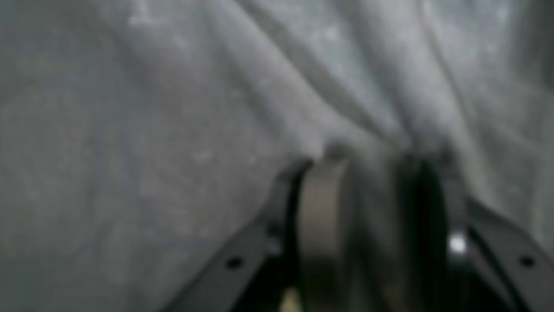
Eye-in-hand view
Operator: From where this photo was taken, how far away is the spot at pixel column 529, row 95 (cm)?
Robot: 10.2 centimeters
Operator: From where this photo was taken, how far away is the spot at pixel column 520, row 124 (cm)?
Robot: 10.1 centimeters
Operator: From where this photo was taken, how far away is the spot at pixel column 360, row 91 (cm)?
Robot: 10.9 centimeters
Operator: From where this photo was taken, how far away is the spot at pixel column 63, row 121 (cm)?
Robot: 12.6 centimeters
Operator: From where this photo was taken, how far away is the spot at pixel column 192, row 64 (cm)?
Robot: 11.8 centimeters
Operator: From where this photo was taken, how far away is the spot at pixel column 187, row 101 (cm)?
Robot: 11.8 centimeters
